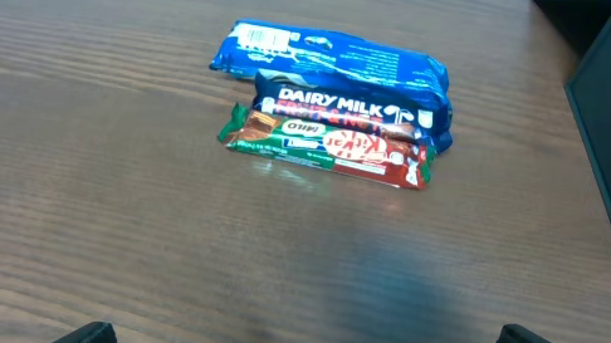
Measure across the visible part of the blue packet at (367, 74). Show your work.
Real size ≈ 16.2 cm
Edges: (225, 39), (445, 94)
Apparent size = √((445 - 225)² + (94 - 39)²) = 227 px
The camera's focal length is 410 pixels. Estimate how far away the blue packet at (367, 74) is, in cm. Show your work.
Depth = focal length · real size / apparent size = 410 · 16.2 / 227 = 29.3 cm
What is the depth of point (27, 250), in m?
0.228
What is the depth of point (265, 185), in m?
0.265
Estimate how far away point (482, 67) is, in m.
0.357
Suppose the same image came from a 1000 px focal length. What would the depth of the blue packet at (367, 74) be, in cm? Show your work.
Depth = focal length · real size / apparent size = 1000 · 16.2 / 227 = 71.4 cm
